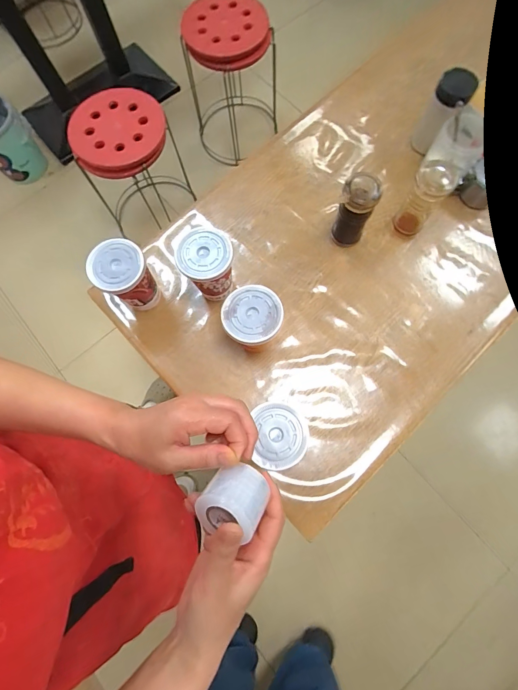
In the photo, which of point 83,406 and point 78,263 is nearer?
point 83,406

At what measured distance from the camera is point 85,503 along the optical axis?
39.2 centimetres

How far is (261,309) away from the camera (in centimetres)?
48.7

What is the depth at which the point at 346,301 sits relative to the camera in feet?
2.020

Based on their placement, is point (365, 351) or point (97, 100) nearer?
point (365, 351)

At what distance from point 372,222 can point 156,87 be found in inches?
65.03

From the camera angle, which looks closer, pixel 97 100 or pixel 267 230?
pixel 267 230

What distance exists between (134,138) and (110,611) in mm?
1185

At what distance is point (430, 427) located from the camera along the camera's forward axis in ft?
4.048

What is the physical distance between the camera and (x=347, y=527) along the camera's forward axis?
1180 millimetres

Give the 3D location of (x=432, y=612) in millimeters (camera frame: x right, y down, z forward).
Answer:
(570, 878, 1111)

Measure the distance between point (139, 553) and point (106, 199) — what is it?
1.614m

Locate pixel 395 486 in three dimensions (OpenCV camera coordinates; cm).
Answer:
(49.1, 51.0, 122.4)

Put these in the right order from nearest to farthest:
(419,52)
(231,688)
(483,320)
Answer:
(483,320) → (419,52) → (231,688)

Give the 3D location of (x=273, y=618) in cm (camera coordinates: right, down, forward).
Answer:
(4.5, 87.8, 108.8)

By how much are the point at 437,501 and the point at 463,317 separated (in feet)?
2.977

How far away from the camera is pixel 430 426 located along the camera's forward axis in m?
1.232

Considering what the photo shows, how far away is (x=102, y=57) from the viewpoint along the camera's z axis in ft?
5.894

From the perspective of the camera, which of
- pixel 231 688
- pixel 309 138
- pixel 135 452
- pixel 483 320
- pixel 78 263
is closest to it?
pixel 135 452

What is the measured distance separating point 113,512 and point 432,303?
59.8 cm

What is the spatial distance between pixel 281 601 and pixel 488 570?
2.276 feet

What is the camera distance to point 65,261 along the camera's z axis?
1.775 meters

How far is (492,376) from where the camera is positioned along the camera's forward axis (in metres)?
1.168
